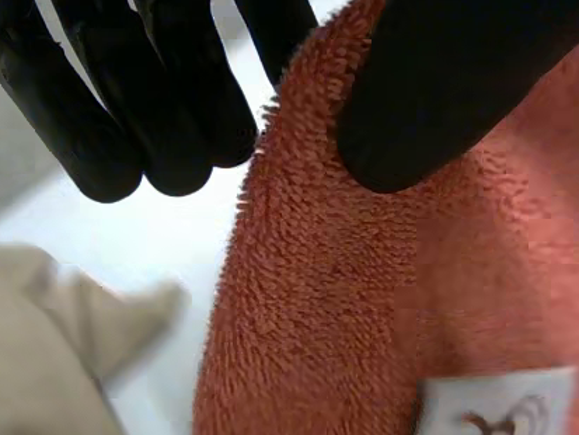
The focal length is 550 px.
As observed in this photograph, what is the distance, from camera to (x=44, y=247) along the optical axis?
49.4 centimetres

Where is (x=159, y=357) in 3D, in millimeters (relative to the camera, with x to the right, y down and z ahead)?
(-75, 80, 311)

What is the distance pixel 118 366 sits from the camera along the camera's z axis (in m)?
0.295

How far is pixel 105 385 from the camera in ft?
0.947

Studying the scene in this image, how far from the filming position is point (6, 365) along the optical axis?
0.801 feet

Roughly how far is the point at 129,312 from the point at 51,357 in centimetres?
5.9

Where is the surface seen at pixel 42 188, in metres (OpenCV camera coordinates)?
(-0.275, -0.032, 0.591)

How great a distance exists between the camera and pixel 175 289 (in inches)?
13.02

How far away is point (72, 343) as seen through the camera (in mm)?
272

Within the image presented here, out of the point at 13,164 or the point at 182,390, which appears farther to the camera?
the point at 13,164

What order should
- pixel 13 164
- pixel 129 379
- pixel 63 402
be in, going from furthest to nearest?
1. pixel 13 164
2. pixel 129 379
3. pixel 63 402

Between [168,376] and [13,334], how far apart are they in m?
0.089

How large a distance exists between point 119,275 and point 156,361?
13.1cm

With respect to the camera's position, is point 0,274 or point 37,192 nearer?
point 0,274

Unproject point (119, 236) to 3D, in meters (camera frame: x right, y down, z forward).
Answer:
(-0.143, 0.016, 0.454)

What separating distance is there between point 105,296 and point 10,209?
0.350 metres

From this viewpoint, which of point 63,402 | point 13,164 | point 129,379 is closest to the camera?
point 63,402

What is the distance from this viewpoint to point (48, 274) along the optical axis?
0.406 metres

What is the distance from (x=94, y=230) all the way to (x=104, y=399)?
0.245 meters

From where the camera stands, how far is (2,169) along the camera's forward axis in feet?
1.898

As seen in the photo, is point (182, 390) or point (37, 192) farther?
point (37, 192)

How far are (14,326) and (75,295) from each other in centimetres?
4.5

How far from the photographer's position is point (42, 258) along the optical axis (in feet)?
1.360
